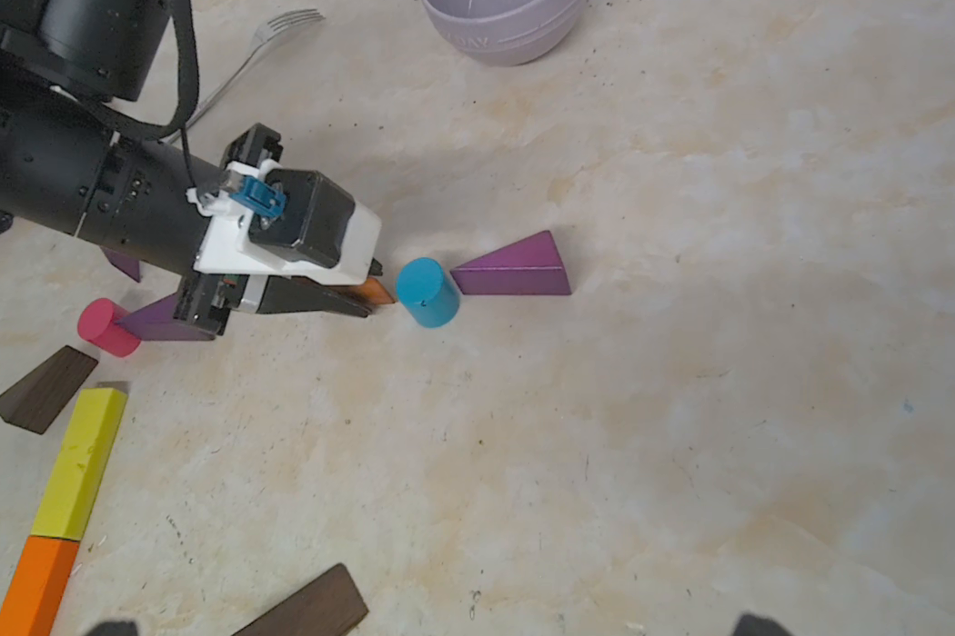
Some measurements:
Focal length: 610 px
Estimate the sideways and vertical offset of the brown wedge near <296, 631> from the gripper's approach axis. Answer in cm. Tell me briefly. Go 7.0 cm to the left and 18.0 cm down.
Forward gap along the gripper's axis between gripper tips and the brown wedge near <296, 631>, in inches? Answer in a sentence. To be level with the brown wedge near <296, 631>, the gripper must still advance 5.1 in.
